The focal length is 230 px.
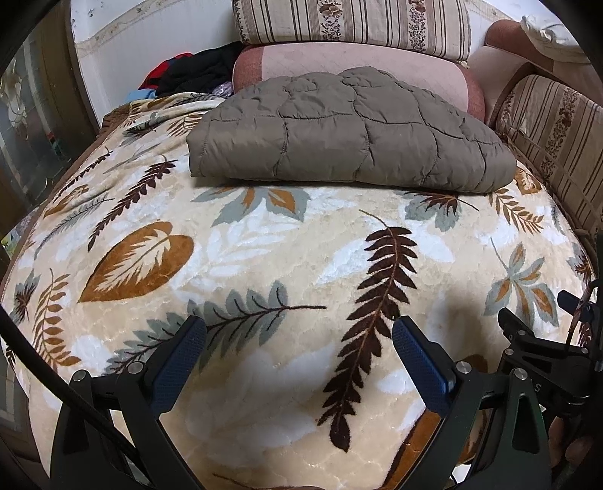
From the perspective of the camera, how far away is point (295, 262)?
224 millimetres

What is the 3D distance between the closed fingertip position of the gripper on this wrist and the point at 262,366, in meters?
0.068

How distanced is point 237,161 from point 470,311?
306 millimetres

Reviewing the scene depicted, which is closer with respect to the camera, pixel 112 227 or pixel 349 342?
pixel 349 342

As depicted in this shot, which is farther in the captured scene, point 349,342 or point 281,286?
point 281,286

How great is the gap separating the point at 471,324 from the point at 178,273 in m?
0.300

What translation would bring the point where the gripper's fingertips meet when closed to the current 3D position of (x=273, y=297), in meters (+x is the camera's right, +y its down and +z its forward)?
(-0.023, 0.006, 0.068)

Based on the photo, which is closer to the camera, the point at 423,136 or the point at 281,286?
the point at 281,286

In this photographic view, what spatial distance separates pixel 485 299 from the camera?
0.185 m

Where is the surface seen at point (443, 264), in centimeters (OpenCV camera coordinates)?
(15.6, 1.4, 21.7)

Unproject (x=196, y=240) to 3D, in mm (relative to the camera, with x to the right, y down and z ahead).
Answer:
(-118, -13, 246)

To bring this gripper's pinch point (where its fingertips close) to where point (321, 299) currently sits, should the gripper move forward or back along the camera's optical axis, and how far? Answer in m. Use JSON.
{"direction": "forward", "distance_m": 0.066}

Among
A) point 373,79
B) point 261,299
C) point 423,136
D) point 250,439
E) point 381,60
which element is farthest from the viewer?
point 381,60

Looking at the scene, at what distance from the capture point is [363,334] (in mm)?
174

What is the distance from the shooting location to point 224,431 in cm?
12.9

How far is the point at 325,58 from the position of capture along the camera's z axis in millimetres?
466

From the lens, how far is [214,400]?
0.469 feet

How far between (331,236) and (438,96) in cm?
47.5

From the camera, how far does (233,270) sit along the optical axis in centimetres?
21.9

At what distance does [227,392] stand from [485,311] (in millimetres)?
254

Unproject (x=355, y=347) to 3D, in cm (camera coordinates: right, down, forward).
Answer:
(4.3, 7.5, 16.7)

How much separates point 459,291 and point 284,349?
182 millimetres

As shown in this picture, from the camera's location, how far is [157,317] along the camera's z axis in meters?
0.183

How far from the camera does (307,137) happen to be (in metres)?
0.242

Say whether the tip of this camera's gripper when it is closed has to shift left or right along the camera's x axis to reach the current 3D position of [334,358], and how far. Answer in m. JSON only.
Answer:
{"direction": "right", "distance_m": 0.027}

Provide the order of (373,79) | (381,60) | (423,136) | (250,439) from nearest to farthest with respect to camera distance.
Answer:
(250,439)
(423,136)
(373,79)
(381,60)

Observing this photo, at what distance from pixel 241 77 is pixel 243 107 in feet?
1.369
